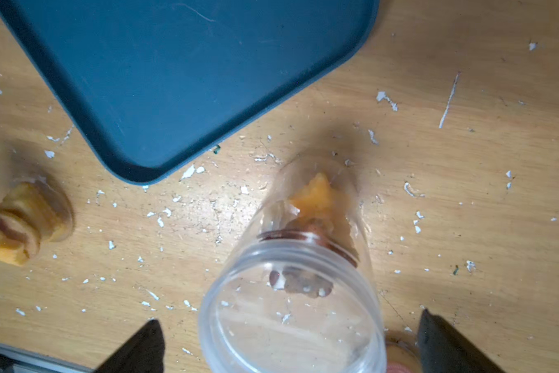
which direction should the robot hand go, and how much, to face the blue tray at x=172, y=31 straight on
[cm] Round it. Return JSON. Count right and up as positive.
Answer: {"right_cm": -8, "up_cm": 9}
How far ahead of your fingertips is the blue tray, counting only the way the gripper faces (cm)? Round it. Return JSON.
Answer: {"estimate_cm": 14}
